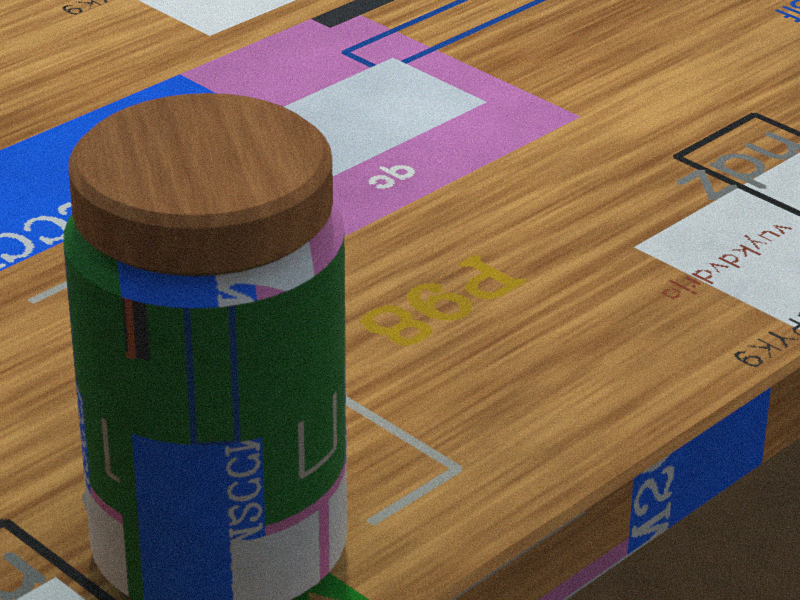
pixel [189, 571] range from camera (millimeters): 507
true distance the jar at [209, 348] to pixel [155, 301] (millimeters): 15
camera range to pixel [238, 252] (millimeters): 465
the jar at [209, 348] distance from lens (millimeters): 473
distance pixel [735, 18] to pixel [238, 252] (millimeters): 366
